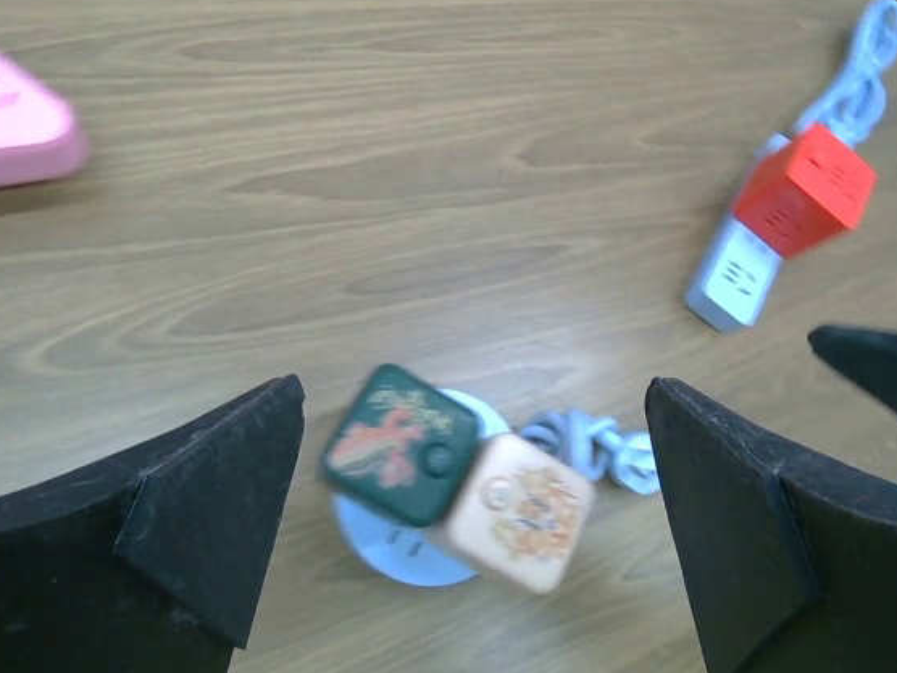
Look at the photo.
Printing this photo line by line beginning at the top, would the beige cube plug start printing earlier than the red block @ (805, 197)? no
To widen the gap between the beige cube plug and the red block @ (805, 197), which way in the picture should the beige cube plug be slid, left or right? left
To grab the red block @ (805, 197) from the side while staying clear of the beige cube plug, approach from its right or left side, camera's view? right
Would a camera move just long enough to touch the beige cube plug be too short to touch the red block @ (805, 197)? yes
